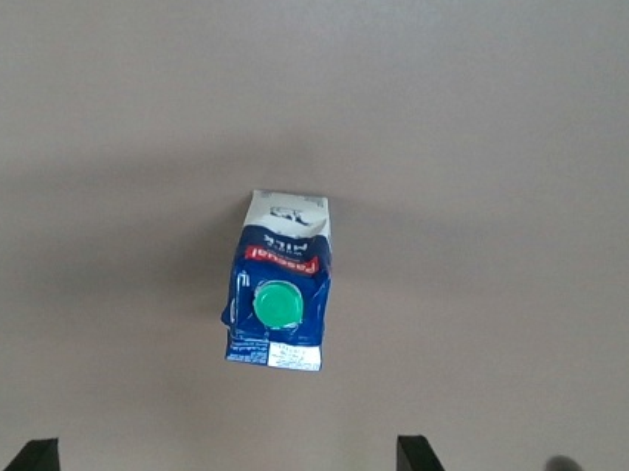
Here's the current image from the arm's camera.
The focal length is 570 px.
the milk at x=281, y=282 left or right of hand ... Right
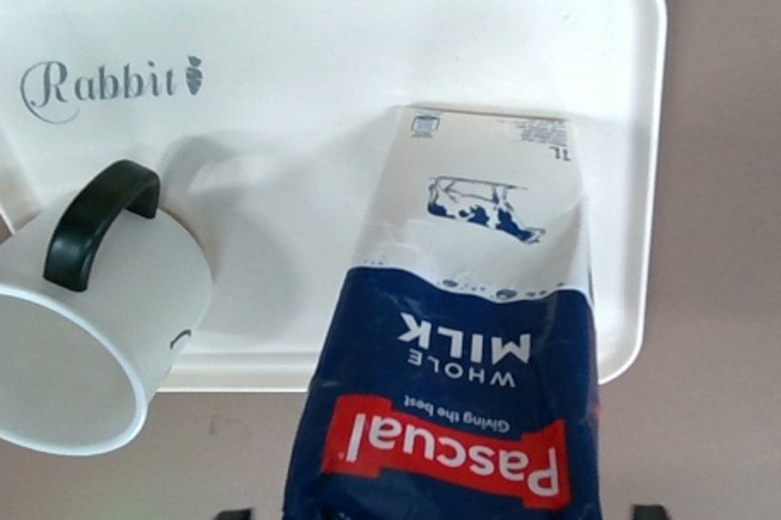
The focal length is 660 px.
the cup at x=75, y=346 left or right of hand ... Left
